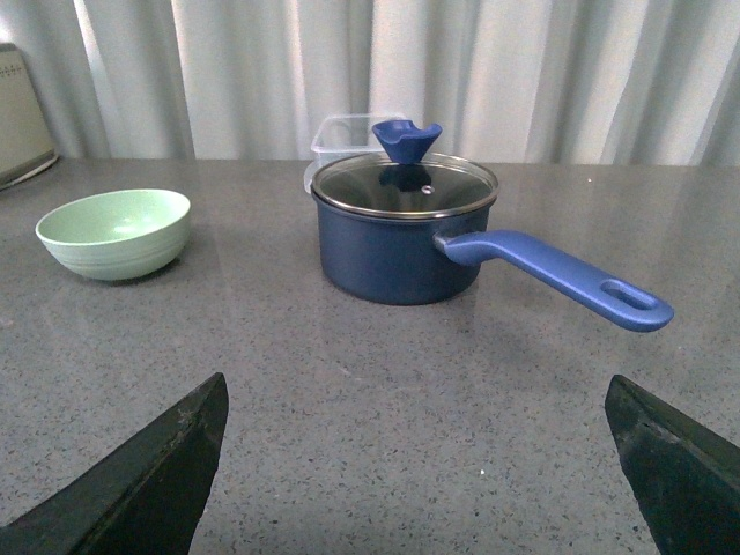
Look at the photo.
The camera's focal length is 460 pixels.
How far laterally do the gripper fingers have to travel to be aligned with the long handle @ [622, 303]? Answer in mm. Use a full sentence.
The lateral offset of the long handle @ [622, 303] from the gripper fingertips is 120 mm to the right.
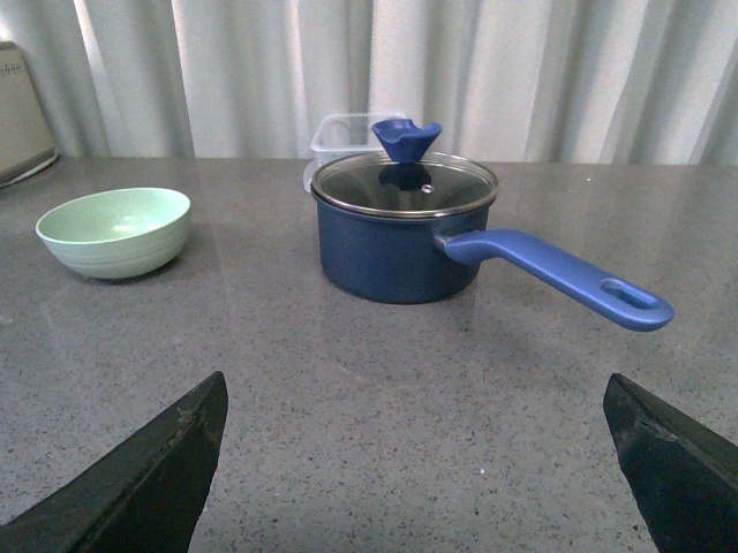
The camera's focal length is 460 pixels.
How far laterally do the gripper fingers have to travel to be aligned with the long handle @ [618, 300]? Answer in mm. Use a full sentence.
The lateral offset of the long handle @ [618, 300] from the gripper fingertips is 120 mm to the right.
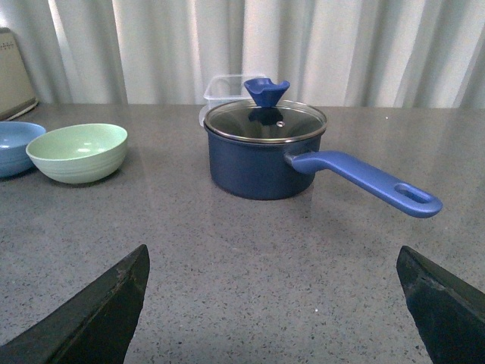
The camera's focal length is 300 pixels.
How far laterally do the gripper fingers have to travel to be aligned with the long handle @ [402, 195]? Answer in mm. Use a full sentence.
The lateral offset of the long handle @ [402, 195] from the gripper fingertips is 118 mm to the right.
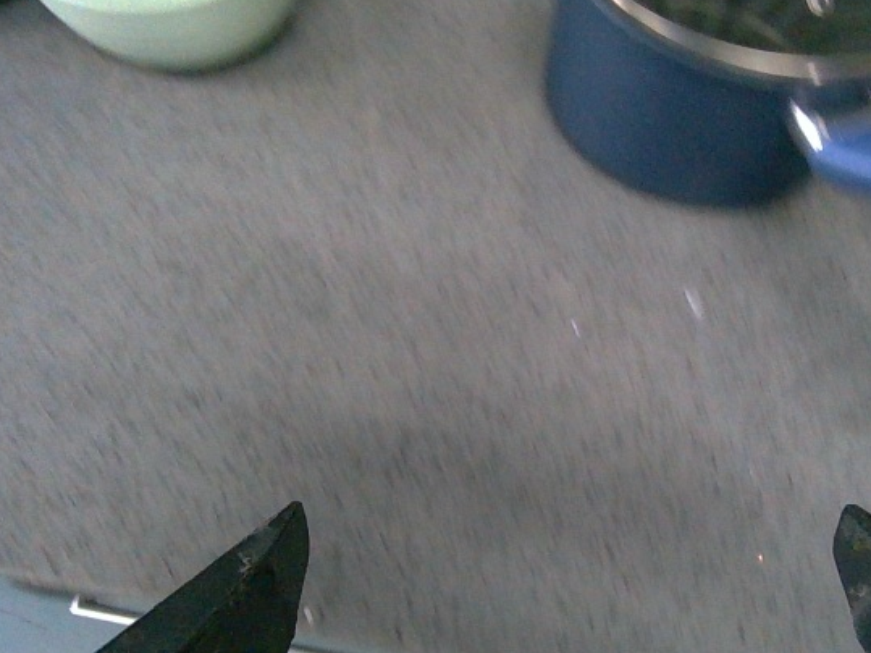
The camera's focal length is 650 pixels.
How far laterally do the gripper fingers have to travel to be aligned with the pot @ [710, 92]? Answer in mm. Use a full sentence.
The lateral offset of the pot @ [710, 92] from the gripper fingertips is 73 mm to the right.
